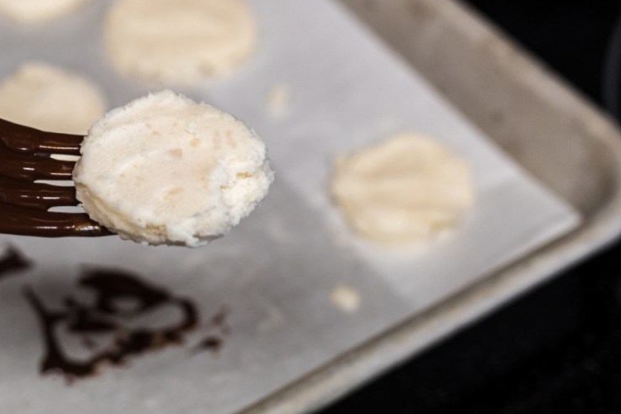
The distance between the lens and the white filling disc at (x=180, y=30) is 15 inches.
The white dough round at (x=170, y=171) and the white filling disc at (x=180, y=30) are 6 inches apart.
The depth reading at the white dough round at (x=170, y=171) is 10 inches.
